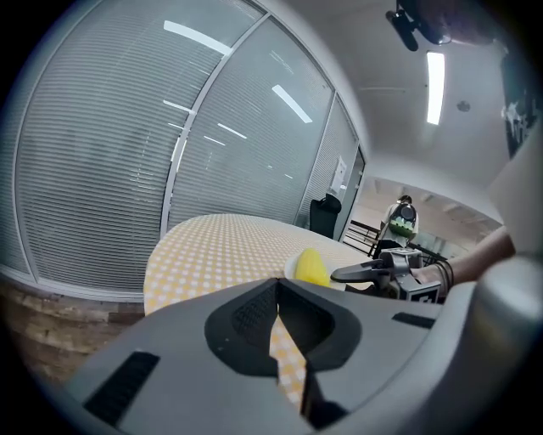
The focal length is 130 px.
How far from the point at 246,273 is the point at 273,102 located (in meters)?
1.013

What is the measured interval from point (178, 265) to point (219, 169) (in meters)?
0.616

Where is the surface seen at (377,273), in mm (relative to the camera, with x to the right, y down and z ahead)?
(191, 102, 182)

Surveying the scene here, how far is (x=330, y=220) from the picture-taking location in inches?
51.68

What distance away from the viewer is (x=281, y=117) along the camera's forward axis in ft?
2.591

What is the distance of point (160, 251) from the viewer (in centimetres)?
20.2

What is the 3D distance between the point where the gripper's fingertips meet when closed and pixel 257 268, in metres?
0.185

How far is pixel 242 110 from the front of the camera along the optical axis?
61.8 cm

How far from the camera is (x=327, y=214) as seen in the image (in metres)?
1.270

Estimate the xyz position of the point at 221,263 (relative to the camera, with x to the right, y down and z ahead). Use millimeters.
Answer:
(-104, 98, 248)

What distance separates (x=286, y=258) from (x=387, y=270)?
0.848 feet

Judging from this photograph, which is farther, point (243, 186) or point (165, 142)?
point (243, 186)

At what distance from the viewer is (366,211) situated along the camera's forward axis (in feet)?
9.294

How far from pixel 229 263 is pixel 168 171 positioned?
58.8 cm

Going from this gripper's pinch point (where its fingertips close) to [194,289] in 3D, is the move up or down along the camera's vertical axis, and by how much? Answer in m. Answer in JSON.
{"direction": "down", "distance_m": 0.055}

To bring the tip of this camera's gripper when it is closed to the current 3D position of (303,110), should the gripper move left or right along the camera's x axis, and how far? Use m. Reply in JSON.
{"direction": "right", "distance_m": 0.254}

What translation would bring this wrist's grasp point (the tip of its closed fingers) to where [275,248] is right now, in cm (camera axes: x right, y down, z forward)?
(0.3, 5.4, 31.3)

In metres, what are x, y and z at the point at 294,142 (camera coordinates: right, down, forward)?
(0.184, -0.599, 0.944)

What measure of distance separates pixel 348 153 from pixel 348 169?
0.844 feet

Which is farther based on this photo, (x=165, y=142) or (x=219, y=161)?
(x=219, y=161)

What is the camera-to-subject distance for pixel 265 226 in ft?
2.170

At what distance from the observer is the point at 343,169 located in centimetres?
161.8

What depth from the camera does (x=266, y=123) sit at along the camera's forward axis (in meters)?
0.745

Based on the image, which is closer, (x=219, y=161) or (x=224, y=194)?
(x=219, y=161)

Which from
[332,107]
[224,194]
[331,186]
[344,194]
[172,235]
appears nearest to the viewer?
[172,235]

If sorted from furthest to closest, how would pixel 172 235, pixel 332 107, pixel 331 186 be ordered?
pixel 331 186
pixel 332 107
pixel 172 235

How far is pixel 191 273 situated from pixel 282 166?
935 millimetres
